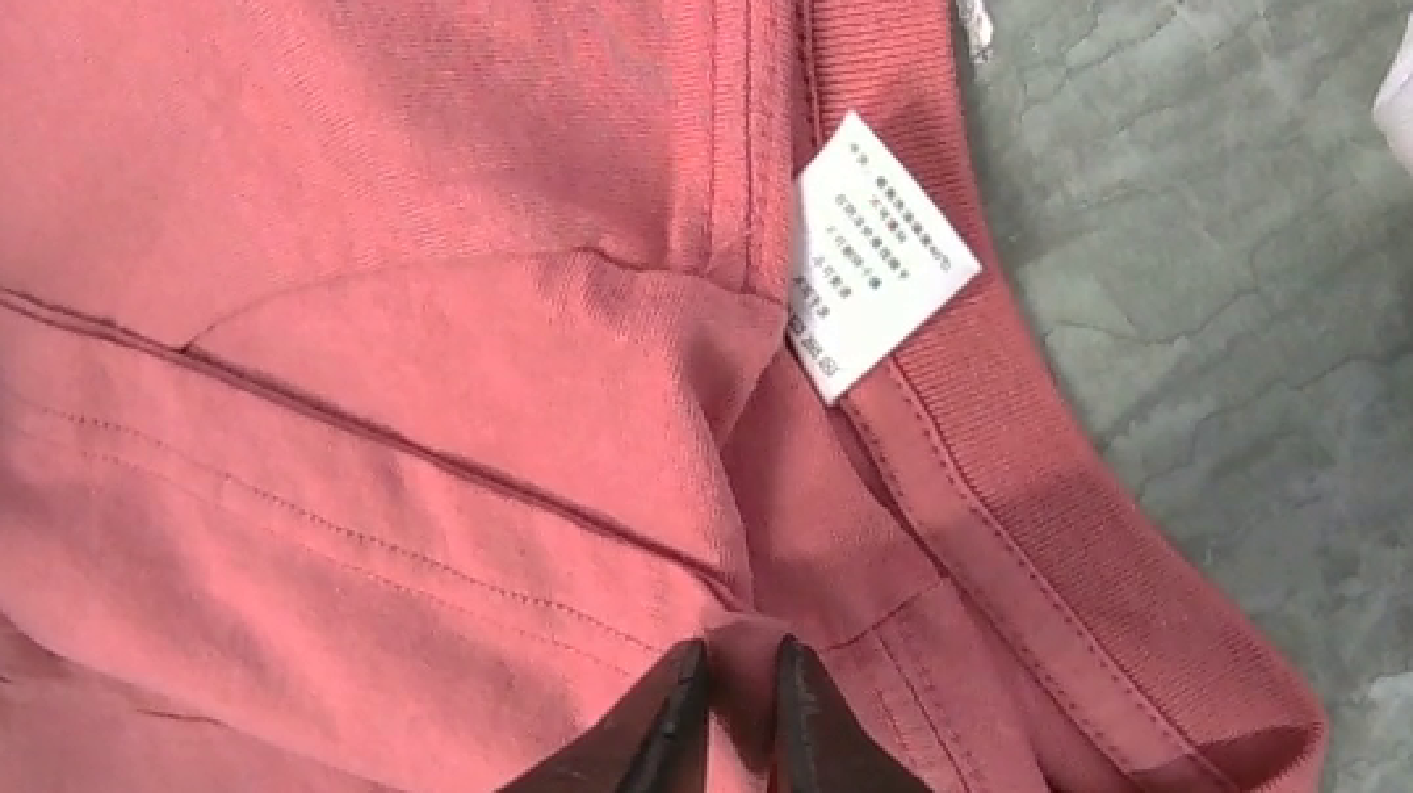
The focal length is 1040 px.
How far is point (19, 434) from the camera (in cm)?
19.7
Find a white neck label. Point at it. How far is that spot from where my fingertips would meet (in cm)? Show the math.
Where the fingertips would meet: pixel (740, 669), depth ≈ 14.9 cm
White neck label: pixel (881, 258), depth ≈ 13.5 cm
Forward = object depth - fingertip depth = 13.5 - 14.9 = -1.4 cm
Right of the fingertips ≈ 1.9 cm
Down from the fingertips ≈ -5.5 cm
Straight-line distance = √(forward² + right² + down²) = √((-1.4)² + 1.9² + (-5.5)²) = 6.0 cm
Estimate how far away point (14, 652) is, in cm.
23.2
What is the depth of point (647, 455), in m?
0.143
